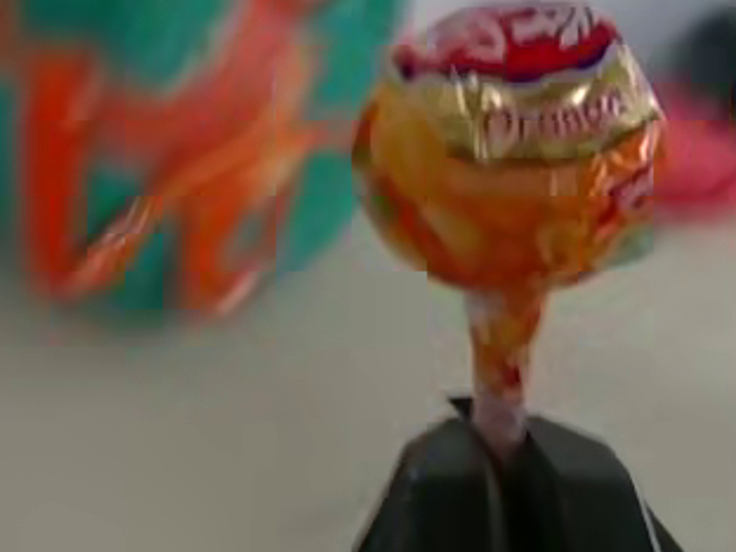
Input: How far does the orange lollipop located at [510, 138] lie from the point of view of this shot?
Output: 85 millimeters.
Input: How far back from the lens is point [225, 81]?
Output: 410 millimeters.
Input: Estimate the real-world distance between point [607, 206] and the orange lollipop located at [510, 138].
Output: 11 millimeters.
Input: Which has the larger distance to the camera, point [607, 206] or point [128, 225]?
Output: Point [128, 225].
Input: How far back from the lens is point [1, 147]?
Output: 394 millimeters.
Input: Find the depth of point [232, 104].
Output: 415 millimeters.
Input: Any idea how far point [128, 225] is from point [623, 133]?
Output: 331 millimeters.
